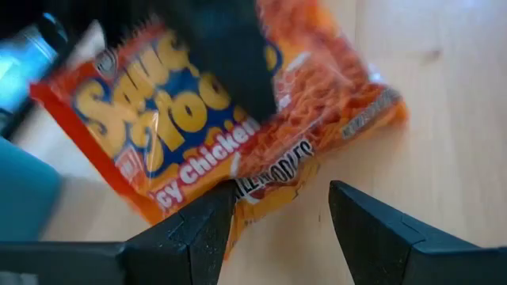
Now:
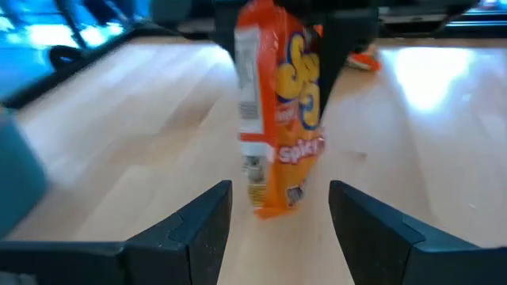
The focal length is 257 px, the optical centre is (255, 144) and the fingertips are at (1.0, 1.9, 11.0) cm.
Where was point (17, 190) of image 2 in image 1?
[21, 199]
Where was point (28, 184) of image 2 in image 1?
[35, 188]
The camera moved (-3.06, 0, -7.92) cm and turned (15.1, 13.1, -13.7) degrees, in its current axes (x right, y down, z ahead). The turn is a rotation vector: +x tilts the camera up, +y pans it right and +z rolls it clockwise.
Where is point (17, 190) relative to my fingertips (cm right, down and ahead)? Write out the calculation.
Same point in image 1: (21, 199)
Lens distortion: small
With the camera's turn undone = (21, 199) rotated by (-15.1, -13.1, 13.7) degrees = (-167, 214)
Parallax in x = -167 - 17 = -184 px
Pixels from centre = -167 - 255 = -422 px
Depth = (focal length * move right - pixels from centre * move ahead) / parallax = (257 * (-3.06) - (-422) * (-7.92)) / (-184) = (-786.42 - 3342.24) / (-184) = -4128.66 / (-184) = 22.4 cm
Right of the camera: about -21.1 cm
Down from the camera: about 4.0 cm
From the fingertips = (right, down, depth) - fingertips = (-21.1, 4.0, 22.4) - (1.0, 1.9, 11.0) = (-22.1, 2.1, 11.4) cm
Between the fingers? no
